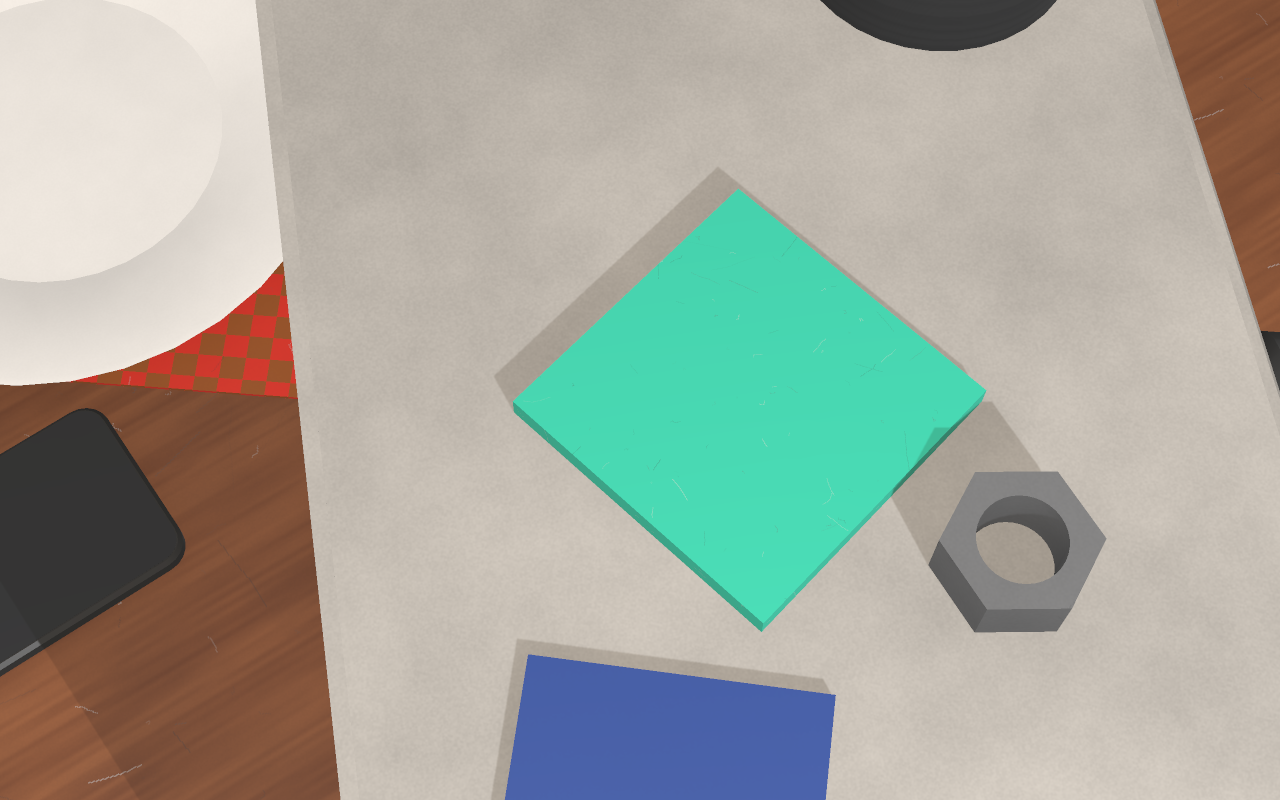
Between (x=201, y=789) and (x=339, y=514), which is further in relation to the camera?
(x=201, y=789)

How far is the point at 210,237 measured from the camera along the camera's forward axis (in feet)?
2.56

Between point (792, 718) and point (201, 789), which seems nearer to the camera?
point (792, 718)

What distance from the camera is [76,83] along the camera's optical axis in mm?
814

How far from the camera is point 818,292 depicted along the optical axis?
1.586ft

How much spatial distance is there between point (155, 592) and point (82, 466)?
0.06 meters

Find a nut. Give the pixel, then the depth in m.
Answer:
[1034, 511], 0.458 m

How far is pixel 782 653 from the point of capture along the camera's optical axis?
454 millimetres

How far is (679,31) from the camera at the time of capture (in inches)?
20.48

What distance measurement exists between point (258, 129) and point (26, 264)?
4.05 inches

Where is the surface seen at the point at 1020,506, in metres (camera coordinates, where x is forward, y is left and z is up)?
(0.458, -0.086, -0.024)

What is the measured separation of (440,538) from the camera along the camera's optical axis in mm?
464

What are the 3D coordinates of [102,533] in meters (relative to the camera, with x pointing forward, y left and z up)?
(0.734, 0.194, -0.048)

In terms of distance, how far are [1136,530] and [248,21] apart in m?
0.48

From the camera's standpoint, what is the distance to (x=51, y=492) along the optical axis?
740 millimetres

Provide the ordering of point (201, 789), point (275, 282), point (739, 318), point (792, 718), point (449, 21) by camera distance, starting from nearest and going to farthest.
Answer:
1. point (792, 718)
2. point (739, 318)
3. point (449, 21)
4. point (201, 789)
5. point (275, 282)

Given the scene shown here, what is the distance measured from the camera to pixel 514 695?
1.475 feet

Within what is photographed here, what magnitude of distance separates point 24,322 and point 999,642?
0.45 metres
